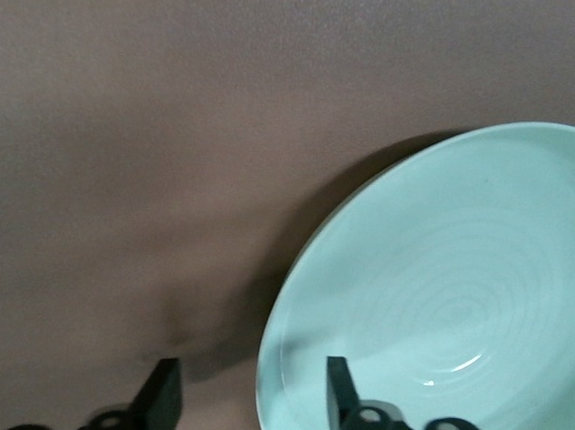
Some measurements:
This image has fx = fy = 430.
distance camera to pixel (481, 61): 14.9 centimeters
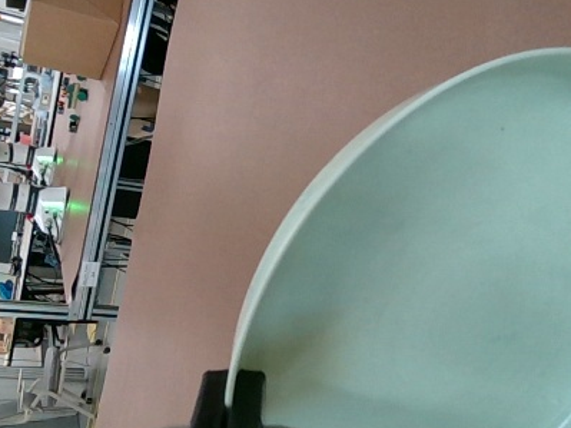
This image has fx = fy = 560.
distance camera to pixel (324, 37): 48.8 centimeters
